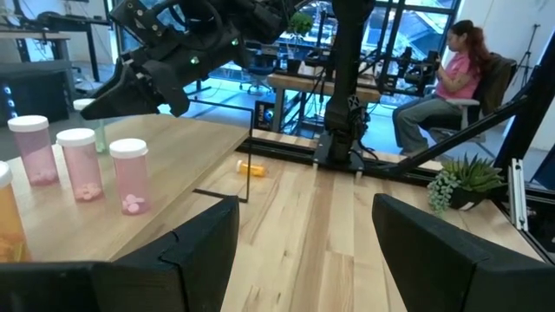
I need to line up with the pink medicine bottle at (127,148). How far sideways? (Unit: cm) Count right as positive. -13
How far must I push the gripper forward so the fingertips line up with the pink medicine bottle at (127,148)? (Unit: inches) 5
